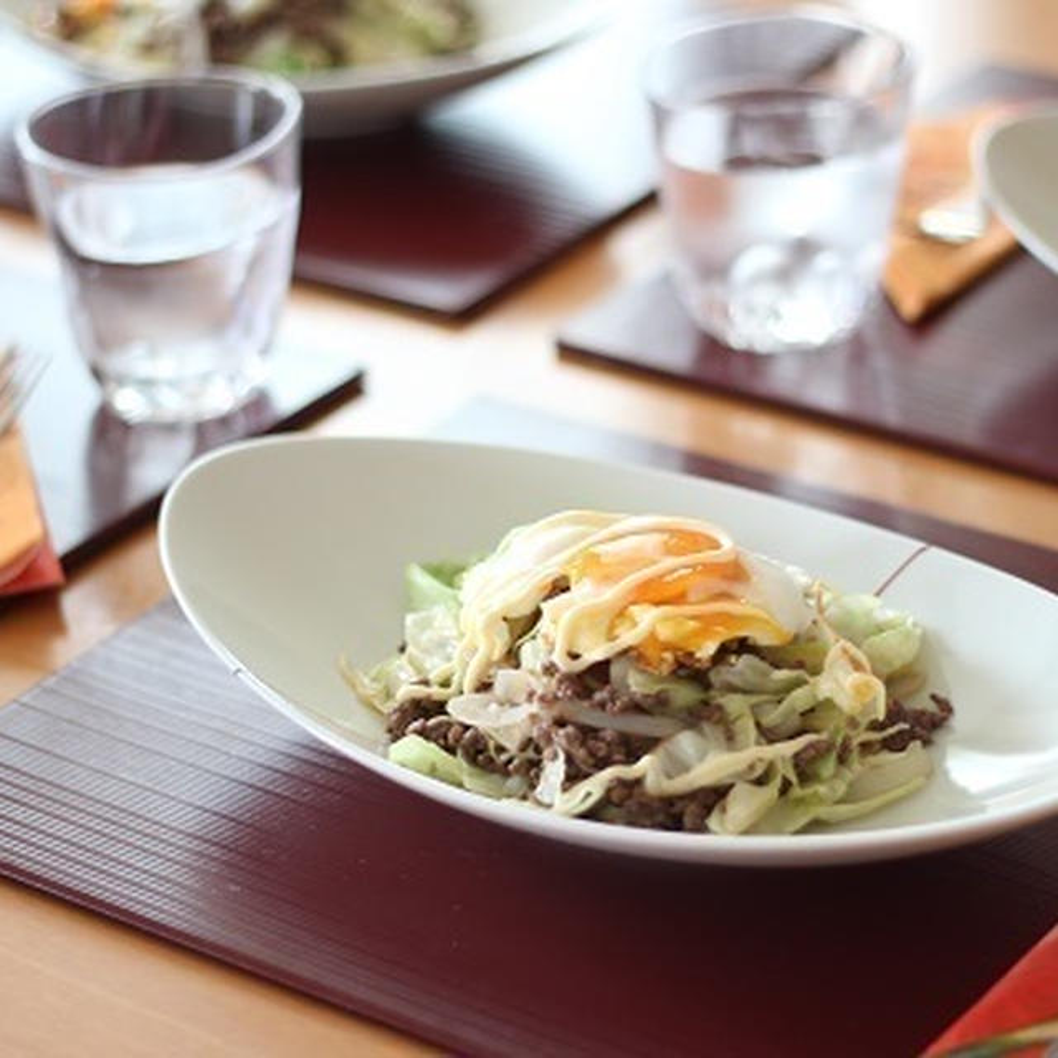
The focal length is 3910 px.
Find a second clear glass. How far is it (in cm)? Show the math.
Pixel: (172, 233)
Edge pixels: (166, 81), (179, 419)
Span in the image = sqrt((179 - 166)^2 + (419 - 81)^2) = 338 px
Real span ≈ 9.9 cm
Distance from the camera = focal length * real span / span in the image = 3910 * 9.9 / 338 = 114.5 cm
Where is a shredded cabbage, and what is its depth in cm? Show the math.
Pixel: (650, 696)
Edge pixels: (347, 671), (943, 721)
Span in the image = sqrt((943 - 347)^2 + (721 - 671)^2) = 598 px
Real span ≈ 13.6 cm
Distance from the camera = focal length * real span / span in the image = 3910 * 13.6 / 598 = 88.9 cm
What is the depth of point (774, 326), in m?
1.181
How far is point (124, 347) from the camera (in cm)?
113.9
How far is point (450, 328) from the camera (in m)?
1.215
